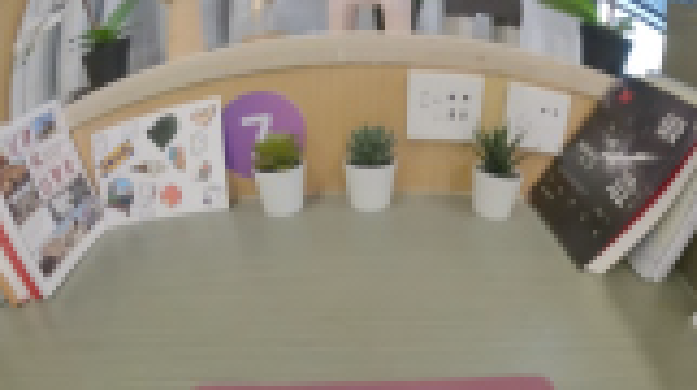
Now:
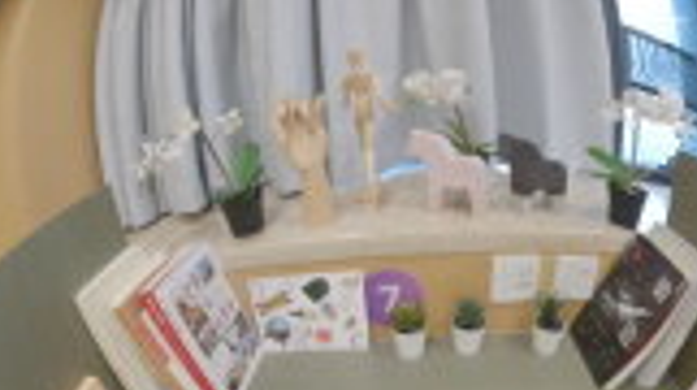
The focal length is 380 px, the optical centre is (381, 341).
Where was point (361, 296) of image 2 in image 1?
[218, 133]
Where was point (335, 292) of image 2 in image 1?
[185, 131]
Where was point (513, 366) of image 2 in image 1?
[439, 228]
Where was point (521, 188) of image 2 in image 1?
[458, 10]
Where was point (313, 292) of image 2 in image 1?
[160, 136]
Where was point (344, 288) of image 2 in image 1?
[196, 124]
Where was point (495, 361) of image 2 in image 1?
[412, 221]
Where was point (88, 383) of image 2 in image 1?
out of view
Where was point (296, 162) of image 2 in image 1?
out of view
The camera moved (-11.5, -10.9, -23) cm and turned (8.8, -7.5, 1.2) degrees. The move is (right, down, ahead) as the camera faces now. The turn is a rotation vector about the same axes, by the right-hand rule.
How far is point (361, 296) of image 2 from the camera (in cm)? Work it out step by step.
Match in image 1: (218, 133)
Lens distortion: too large to triangulate
Depth ≈ 66.6 cm
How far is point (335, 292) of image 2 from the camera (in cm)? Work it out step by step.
Match in image 1: (185, 131)
Lens distortion: too large to triangulate
Depth ≈ 66.5 cm
